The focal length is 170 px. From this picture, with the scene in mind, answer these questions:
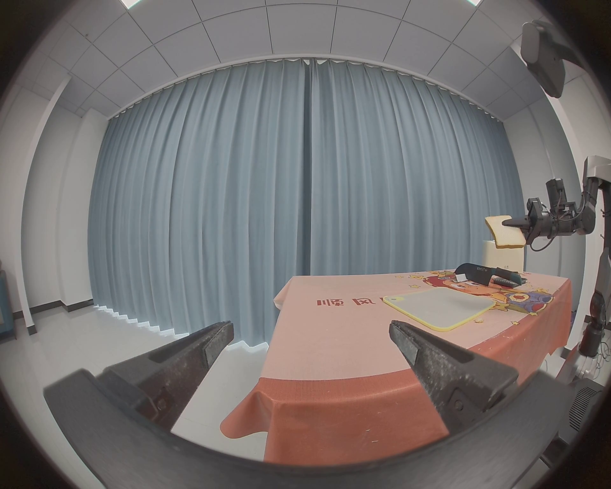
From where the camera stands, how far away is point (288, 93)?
3.908ft

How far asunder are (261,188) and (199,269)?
822 millimetres

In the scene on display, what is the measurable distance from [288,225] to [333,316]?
36.55 inches

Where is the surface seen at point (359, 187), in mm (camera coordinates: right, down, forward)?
(420, -433, 1218)

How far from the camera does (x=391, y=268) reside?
1.21m

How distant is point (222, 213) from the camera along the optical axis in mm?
1183

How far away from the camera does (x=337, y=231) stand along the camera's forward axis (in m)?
1.21

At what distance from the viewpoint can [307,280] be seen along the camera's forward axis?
0.63m

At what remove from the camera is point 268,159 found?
3.899 ft

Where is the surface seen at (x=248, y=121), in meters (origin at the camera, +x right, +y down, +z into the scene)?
(-0.490, -1.049, 1.191)

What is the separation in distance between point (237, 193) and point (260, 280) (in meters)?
0.70

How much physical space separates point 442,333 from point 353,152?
135.9cm

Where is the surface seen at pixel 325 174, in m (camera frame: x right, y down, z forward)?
(0.151, -0.524, 1.218)

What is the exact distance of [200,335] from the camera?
0.235ft

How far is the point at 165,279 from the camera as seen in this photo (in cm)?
120.5

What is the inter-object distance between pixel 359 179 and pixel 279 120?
32.47 inches

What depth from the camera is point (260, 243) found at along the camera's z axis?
120.5 cm

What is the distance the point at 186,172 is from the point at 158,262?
2.764 ft
